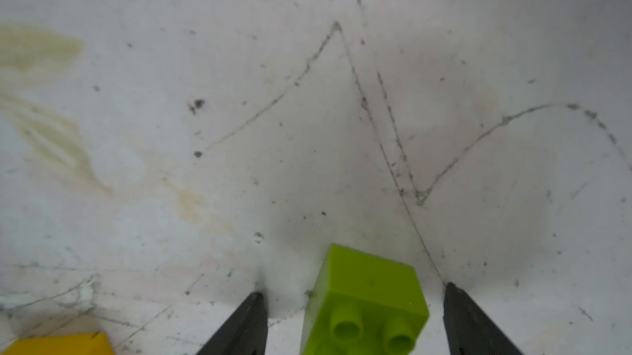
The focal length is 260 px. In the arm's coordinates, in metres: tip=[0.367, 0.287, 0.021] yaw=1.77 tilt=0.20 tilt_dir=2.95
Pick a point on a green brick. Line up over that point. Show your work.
Green brick: pixel (363, 316)
Spot straight below the gripper: (355, 308)
Gap right in the picture ≈ 0.001 m
Gap up in the picture ≈ 0.012 m (as if seen from straight overhead; perspective puts the point's pixel below the landing spot)
Picture right, in the arm's axes = (cos(yaw), sin(yaw)) = (cos(1.77), sin(1.77)) = (-0.198, 0.980)
Picture up, in the arm's axes = (-sin(yaw), cos(yaw)) = (-0.980, -0.198)
Move = gap right * picture right + gap up * picture up = 0.001 * (-0.198, 0.980) + 0.012 * (-0.980, -0.198) = (-0.012, -0.001) m
Target = tip + move = (0.367, 0.287) + (-0.012, -0.001) = (0.355, 0.286) m
Distance to move = sqrt((-0.012)^2 + (-0.001)^2) = 0.012 m
Lined up to begin with (within 0.02 m)? 0.012 < 0.02, so yes
